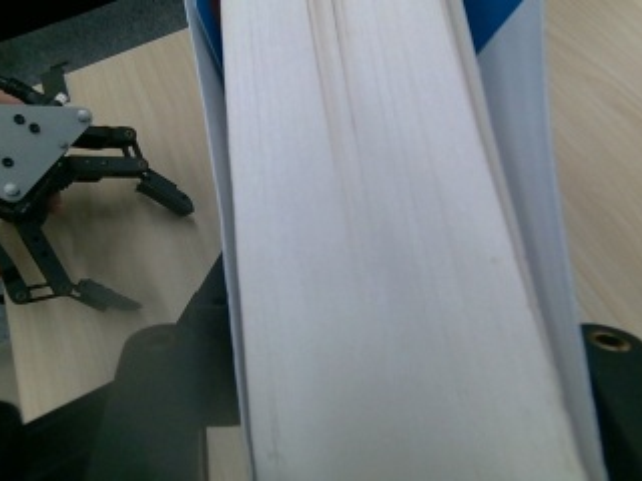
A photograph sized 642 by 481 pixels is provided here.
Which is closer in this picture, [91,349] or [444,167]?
[444,167]

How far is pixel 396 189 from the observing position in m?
0.069

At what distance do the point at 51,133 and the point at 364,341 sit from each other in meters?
0.221

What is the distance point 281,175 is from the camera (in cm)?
7.2

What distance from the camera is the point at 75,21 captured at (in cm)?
145.4

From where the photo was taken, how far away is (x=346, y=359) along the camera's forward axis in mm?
62

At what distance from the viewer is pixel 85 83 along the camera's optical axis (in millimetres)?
399

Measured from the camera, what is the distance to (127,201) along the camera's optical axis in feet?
1.131

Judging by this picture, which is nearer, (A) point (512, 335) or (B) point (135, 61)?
(A) point (512, 335)

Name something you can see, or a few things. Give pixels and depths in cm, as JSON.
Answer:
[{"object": "white page block", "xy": [378, 249], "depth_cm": 6.7}]

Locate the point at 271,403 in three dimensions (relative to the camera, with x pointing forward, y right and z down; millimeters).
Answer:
(60, -7, 23)

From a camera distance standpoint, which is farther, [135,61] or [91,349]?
[135,61]

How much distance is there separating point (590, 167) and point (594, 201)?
1.14 inches

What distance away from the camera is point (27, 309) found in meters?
0.312

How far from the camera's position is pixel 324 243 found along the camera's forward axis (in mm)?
67

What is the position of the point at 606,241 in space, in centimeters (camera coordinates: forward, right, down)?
(29.8, 19.7, 0.1)

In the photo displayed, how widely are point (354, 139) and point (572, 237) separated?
28.5cm

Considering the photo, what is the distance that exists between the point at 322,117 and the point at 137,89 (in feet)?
1.237
